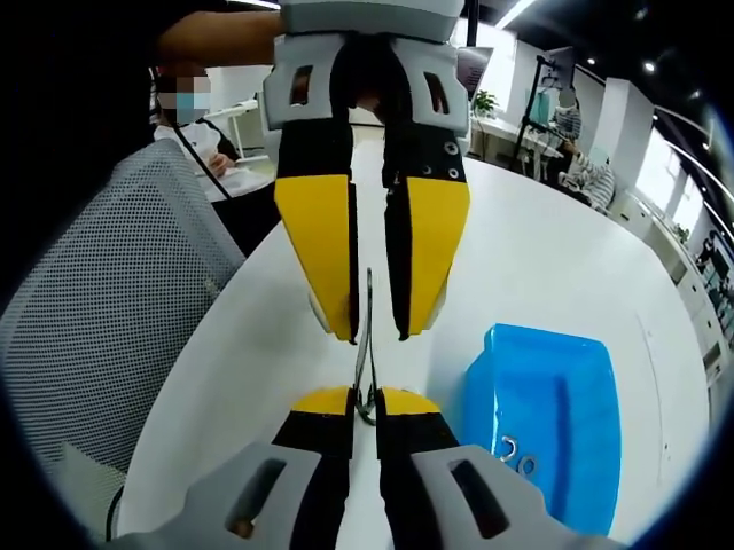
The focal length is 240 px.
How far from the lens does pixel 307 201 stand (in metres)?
0.061

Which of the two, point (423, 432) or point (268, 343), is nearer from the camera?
point (423, 432)

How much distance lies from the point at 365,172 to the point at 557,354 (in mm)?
390

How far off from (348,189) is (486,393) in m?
0.123

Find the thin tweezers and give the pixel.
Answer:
(367, 344)

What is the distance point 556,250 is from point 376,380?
1.097 feet

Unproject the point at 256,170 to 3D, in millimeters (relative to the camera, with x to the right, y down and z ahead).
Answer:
(-442, -433, 808)

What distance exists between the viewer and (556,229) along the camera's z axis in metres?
0.337

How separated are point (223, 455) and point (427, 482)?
14.1 centimetres

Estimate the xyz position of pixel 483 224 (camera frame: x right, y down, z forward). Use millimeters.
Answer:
(162, -80, 310)

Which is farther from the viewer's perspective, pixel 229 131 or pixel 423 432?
pixel 229 131

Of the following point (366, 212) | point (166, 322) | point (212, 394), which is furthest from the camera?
point (366, 212)

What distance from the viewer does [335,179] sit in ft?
0.200

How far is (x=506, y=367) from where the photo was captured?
150mm

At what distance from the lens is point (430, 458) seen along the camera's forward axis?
5.2 centimetres

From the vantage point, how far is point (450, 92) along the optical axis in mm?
66

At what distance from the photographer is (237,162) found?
0.768 metres

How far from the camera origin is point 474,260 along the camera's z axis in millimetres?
252
